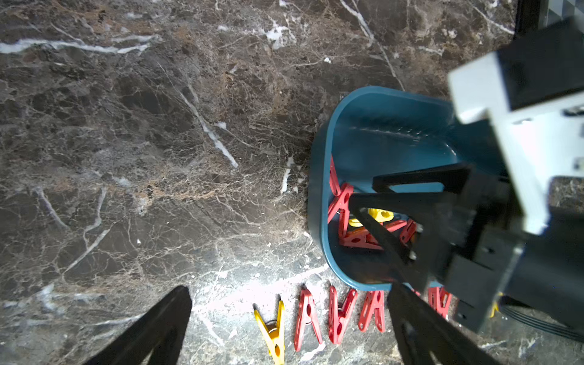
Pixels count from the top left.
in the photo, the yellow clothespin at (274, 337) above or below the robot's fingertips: below
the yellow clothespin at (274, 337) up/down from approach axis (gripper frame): 0.140 m down
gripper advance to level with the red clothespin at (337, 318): 0.072 m
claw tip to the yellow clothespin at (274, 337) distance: 0.150 m
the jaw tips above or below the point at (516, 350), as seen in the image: above
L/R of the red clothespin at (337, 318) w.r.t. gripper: right
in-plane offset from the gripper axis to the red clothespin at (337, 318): 0.056 m right, 0.142 m down
